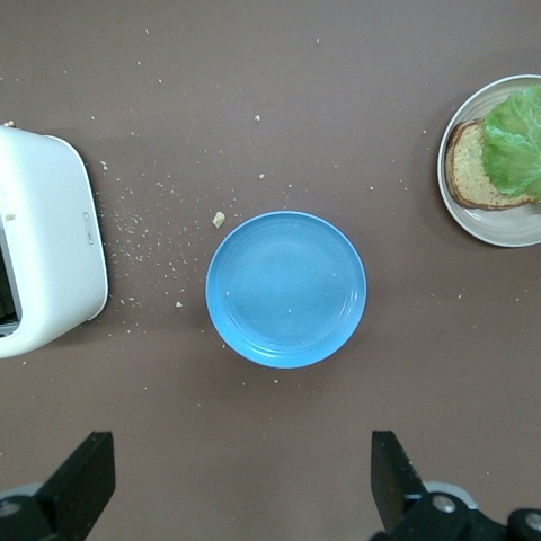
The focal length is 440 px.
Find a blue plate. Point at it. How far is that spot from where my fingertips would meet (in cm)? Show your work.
Where the fingertips would meet: pixel (244, 440), depth ≈ 16.4 cm
Blue plate: pixel (284, 286), depth ≈ 55.6 cm
Ahead = object depth - fingertip depth = 55.6 - 16.4 = 39.2 cm
Right of the fingertips ≈ 2.6 cm
Down from the fingertips ≈ -4.8 cm
Straight-line distance = √(ahead² + right² + down²) = √(39.2² + 2.6² + (-4.8)²) = 39.6 cm
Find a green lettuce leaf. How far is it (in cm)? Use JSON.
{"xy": [535, 140], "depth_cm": 48.2}
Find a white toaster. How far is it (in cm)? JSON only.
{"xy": [34, 213], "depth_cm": 40.0}
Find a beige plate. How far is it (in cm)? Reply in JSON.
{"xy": [516, 232], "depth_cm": 53.6}
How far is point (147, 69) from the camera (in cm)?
51.8
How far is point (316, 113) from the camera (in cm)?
52.6
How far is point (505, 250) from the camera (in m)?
0.553
